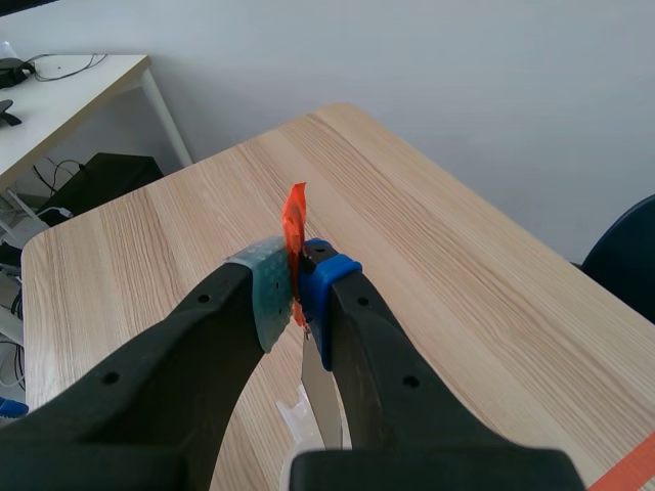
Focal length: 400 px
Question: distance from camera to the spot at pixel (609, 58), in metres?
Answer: The spot at pixel (609, 58) sits 0.707 metres from the camera.

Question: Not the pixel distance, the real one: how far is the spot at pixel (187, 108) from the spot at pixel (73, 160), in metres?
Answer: The vector from the spot at pixel (187, 108) to the spot at pixel (73, 160) has a length of 0.471 metres.

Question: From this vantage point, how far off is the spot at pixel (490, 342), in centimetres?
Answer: Seen from the camera, the spot at pixel (490, 342) lies at a depth of 42.2 centimetres.

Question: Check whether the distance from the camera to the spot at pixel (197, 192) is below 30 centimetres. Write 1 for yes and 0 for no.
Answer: 0

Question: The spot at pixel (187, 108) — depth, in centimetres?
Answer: Looking through the camera, the spot at pixel (187, 108) is about 112.3 centimetres away.

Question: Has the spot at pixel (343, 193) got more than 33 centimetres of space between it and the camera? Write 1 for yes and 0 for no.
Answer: 1

